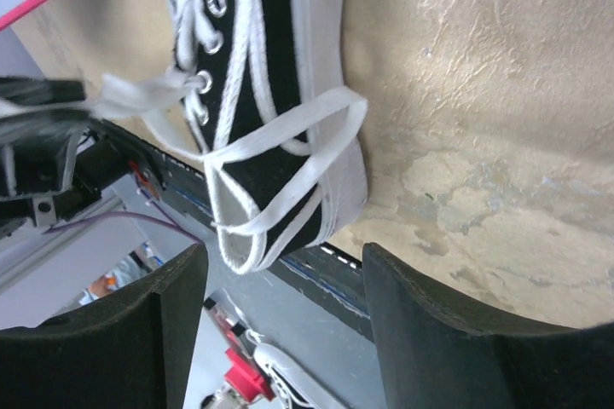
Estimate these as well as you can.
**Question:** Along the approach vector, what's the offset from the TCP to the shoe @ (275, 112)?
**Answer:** 4.2 centimetres forward.

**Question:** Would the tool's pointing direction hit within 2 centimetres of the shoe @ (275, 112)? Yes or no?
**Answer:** No

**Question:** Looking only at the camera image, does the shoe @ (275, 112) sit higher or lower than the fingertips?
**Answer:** Higher.

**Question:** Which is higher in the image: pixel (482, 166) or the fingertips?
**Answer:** Pixel (482, 166).

